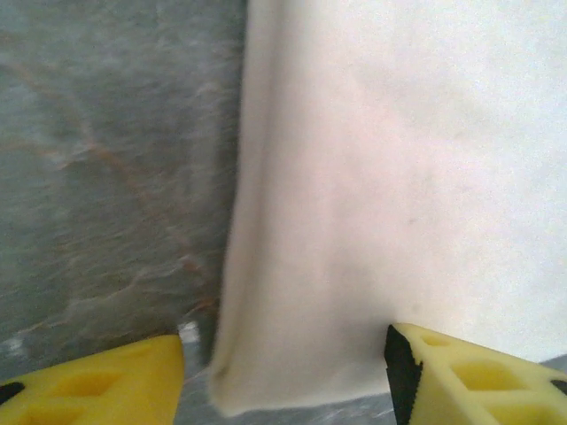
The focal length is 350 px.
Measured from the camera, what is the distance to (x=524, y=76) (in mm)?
111

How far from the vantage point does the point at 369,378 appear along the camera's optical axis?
0.116m

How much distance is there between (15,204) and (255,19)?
0.069 meters

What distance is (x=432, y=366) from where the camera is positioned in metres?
0.069

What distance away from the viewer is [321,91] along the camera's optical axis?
0.090 m

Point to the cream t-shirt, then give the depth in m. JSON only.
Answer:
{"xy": [372, 196], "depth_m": 0.103}

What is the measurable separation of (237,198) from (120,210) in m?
0.029

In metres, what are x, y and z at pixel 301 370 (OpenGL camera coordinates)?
(0.007, -0.048, -0.106)

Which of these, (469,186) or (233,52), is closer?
(233,52)

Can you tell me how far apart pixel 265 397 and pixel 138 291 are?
5.0 centimetres

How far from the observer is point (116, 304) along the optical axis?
0.291ft

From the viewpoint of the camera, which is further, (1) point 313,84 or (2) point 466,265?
(2) point 466,265

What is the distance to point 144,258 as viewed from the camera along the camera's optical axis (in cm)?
8.9

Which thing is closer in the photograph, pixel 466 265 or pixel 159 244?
pixel 159 244

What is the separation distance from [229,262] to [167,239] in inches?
0.71

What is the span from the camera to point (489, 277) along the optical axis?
12.7 cm

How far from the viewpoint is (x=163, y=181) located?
0.086 metres

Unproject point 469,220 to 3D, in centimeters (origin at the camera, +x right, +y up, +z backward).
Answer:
(6.5, -0.3, -11.8)
